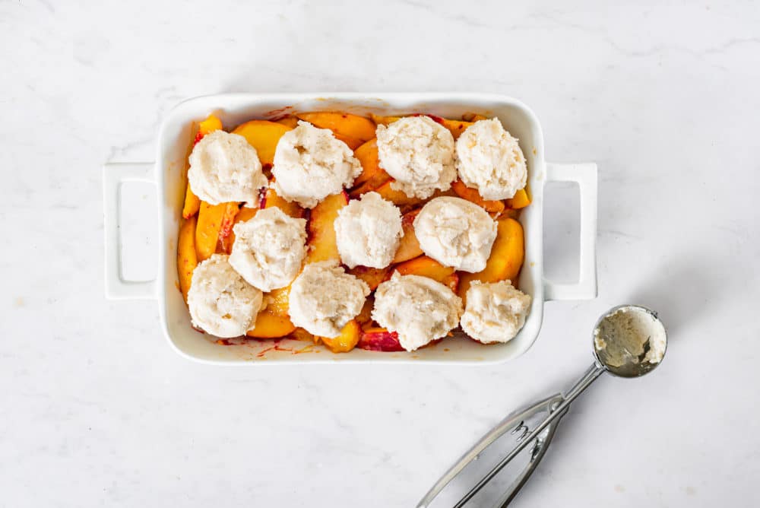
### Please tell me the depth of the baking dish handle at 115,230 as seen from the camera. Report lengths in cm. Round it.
59 cm.

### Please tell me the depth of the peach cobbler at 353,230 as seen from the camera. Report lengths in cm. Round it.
57 cm.

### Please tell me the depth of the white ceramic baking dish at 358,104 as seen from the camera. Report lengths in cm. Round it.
60 cm.

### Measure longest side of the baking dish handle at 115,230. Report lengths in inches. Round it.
3 in.

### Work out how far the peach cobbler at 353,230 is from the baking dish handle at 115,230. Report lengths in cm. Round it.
15 cm.

